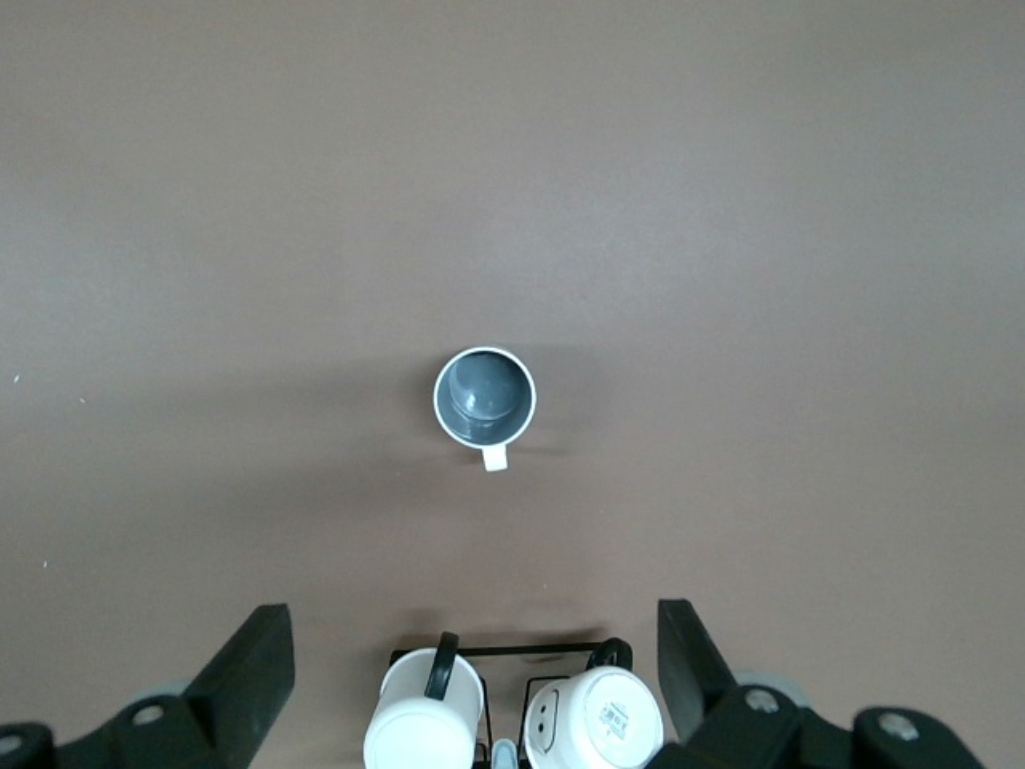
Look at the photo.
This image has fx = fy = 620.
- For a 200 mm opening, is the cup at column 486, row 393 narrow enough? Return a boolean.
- True
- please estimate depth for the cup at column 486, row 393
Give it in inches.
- Depth: 23.5 in.
